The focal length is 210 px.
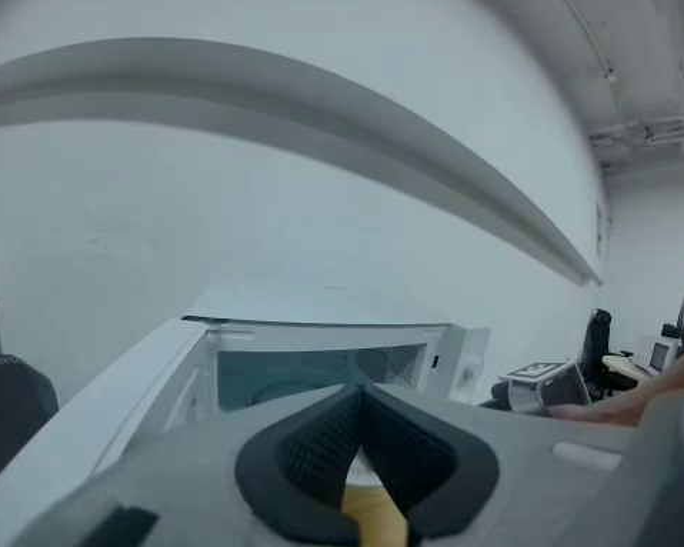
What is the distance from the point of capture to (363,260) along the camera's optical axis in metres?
0.64

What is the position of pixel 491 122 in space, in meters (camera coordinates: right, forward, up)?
(0.531, 0.585, 0.560)

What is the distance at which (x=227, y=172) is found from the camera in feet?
1.63

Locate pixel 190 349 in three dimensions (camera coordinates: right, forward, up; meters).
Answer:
(-0.095, 0.117, -0.046)

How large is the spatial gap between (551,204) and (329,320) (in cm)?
127.2

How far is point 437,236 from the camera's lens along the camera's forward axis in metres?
0.73

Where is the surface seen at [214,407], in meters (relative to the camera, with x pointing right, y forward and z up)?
(-0.125, 0.173, -0.128)

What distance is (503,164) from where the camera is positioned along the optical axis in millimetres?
615

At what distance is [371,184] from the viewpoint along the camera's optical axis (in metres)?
0.63

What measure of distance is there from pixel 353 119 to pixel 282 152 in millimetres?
238

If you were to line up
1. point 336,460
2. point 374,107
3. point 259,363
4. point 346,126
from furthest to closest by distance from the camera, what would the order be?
point 346,126 > point 374,107 > point 259,363 > point 336,460

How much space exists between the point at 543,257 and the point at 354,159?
1.38 m

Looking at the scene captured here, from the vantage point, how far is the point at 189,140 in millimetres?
453

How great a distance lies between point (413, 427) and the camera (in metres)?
0.07

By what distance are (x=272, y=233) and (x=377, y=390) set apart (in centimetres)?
51.8

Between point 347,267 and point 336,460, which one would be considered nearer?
point 336,460

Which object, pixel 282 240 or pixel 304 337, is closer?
pixel 304 337

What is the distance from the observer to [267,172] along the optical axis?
0.53m

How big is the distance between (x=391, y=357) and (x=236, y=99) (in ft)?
2.48

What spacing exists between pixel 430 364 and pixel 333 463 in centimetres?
28.7

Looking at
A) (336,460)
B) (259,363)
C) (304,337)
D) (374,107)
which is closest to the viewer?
(336,460)

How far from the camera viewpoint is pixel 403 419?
0.232 feet

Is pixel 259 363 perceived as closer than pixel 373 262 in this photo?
Yes
